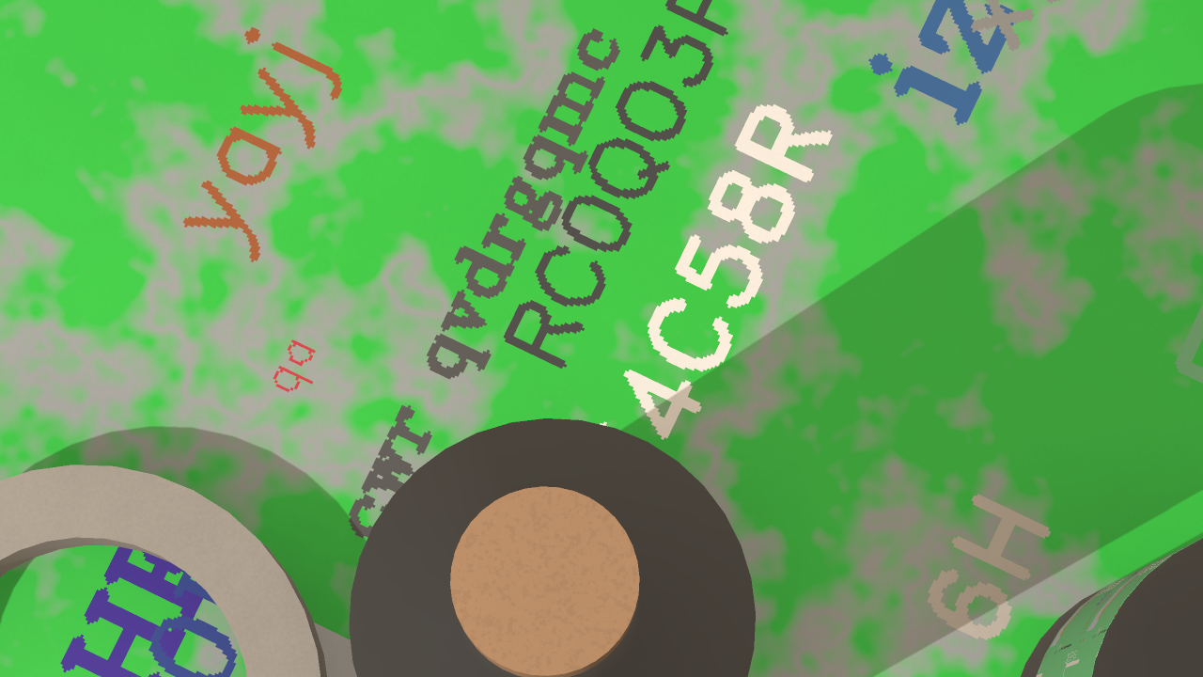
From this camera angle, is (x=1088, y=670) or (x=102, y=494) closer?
(x=1088, y=670)

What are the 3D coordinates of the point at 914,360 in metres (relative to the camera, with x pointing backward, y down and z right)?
(-0.945, 0.005, 0.074)

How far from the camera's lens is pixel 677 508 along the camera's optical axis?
73.6cm

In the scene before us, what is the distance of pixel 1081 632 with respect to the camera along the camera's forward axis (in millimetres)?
839

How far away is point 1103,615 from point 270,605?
204mm

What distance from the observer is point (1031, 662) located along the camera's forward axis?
3.026ft

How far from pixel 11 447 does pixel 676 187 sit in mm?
167

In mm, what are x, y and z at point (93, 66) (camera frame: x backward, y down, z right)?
(-954, -64, -120)

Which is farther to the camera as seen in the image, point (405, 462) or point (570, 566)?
point (405, 462)

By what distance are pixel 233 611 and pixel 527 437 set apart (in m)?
0.187

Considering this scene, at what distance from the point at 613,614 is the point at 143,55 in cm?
35.3

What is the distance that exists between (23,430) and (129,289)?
0.041 metres

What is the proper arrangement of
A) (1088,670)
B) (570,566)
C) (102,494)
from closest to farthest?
1. (570,566)
2. (1088,670)
3. (102,494)

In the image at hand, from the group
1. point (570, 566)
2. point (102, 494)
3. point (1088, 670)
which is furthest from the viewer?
point (102, 494)

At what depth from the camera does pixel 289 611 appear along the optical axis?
0.914m

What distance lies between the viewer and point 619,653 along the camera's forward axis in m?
0.682

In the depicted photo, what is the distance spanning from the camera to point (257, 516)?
0.940 metres

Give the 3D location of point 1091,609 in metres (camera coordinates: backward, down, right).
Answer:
(-0.853, 0.057, 0.104)

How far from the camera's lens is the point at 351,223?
0.949 m

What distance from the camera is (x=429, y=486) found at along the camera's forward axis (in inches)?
29.26

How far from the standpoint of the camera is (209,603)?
0.938m

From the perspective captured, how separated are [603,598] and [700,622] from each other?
3.61 inches

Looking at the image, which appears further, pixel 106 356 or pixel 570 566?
pixel 106 356
